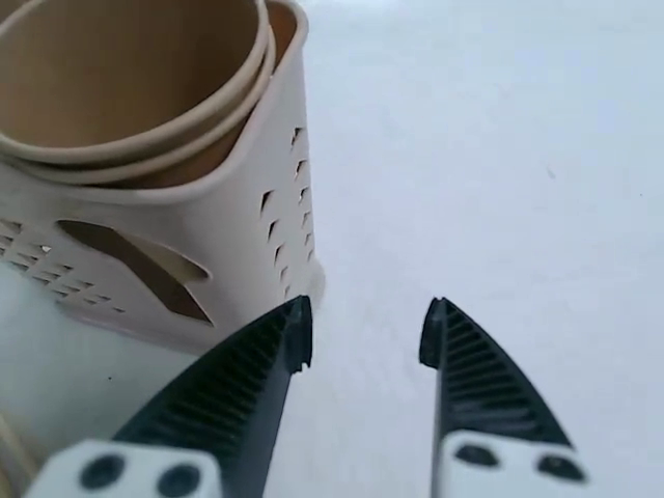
Between the nested cups at (135, 73) and the basket at (177, 250), the distance is 6 cm.
For the basket at (177, 250) versus the nested cups at (135, 73), the deeper object is the nested cups.
The point at (142, 263) sits 17 cm from the camera.
Measured from the camera, the point at (655, 375) is 23 cm away.
From the camera's viewpoint, the farther of the point at (394, 459) and the point at (212, 227) is the point at (394, 459).
The actual distance between the point at (142, 263) and the point at (394, 459) is close to 14 cm.
The point at (437, 44) lies at roughly 36 cm from the camera.
